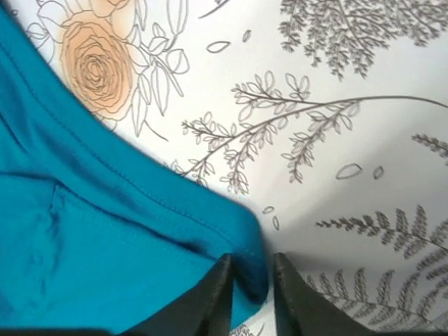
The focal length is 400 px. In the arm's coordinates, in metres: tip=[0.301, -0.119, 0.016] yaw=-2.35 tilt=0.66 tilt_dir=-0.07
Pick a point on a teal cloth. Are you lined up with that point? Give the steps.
Teal cloth: pixel (62, 229)
Spot straight below the gripper: (257, 258)
Offset right in the picture ≈ -0.105 m
Offset up in the picture ≈ -0.009 m, after correcting for the viewing angle (in raw pixels, the point is above the landing spot)
Picture right, in the arm's axes = (cos(yaw), sin(yaw)) = (cos(-2.35), sin(-2.35)) = (-0.703, -0.711)
Picture up, in the arm's axes = (-sin(yaw), cos(yaw)) = (0.711, -0.703)
Move = offset right × picture right + offset up × picture up = -0.105 × (-0.703, -0.711) + (-0.009) × (0.711, -0.703) = (0.067, 0.081) m
Target = tip + move = (0.301, -0.119) + (0.067, 0.081) = (0.368, -0.038) m
Distance to move = √(0.067² + 0.081²) = 0.105 m
Lined up (within 0.02 m)? 0.105 ≥ 0.02, so no
